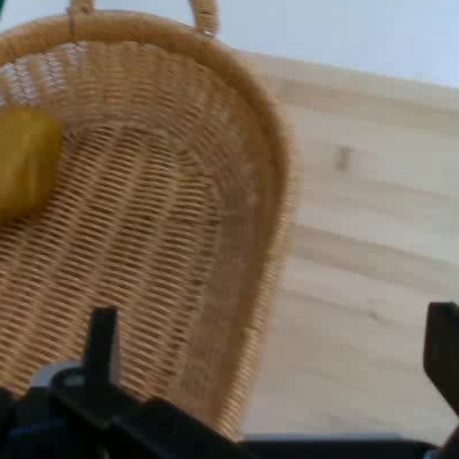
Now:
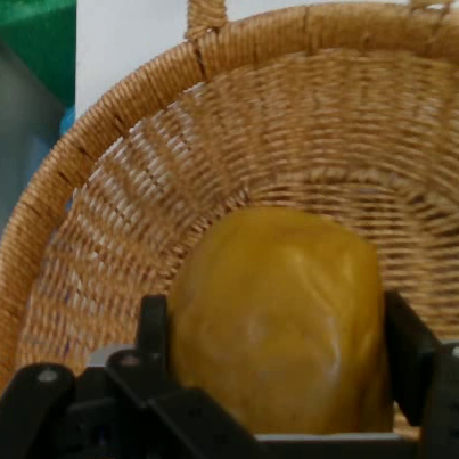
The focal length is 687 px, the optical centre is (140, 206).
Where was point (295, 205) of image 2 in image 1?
[112, 140]
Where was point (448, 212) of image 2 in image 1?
[197, 163]
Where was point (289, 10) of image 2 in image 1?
[131, 12]
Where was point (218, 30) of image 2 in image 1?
[87, 12]
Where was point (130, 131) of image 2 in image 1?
[19, 61]
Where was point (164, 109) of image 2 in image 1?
[44, 54]
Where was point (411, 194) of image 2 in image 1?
[180, 149]
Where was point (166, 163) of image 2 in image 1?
[39, 93]
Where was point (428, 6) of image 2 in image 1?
[203, 31]
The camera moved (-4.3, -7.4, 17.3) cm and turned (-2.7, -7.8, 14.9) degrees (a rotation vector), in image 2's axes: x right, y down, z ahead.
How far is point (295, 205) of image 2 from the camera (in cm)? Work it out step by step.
Same point in image 1: (112, 140)
Lens distortion: small
Without the rotation = (112, 140) rotated by (2.7, 7.8, -14.9) degrees = (184, 105)
Parallax in x = 184 − 295 = -111 px
Pixels from centre = 184 − 140 = 44 px
Depth = (focal length × move right − pixels from centre × move ahead) ÷ parallax = (687 × (-4.3) − 44 × 17.3) ÷ (-111) = (-2954.1 − 761.2) ÷ (-111) = -3715.3 ÷ (-111) = 33.5 cm
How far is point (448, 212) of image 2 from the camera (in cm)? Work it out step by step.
Same point in image 1: (197, 163)
Lens distortion: small
Without the rotation = (197, 163) rotated by (2.7, 7.8, -14.9) degrees = (275, 104)
Parallax in x = 275 − 448 = -173 px
Pixels from centre = 275 − 140 = 135 px
Depth = (focal length × move right − pixels from centre × move ahead) ÷ parallax = (687 × (-4.3) − 135 × 17.3) ÷ (-173) = (-2954.1 − 2335.5) ÷ (-173) = -5289.6 ÷ (-173) = 30.6 cm
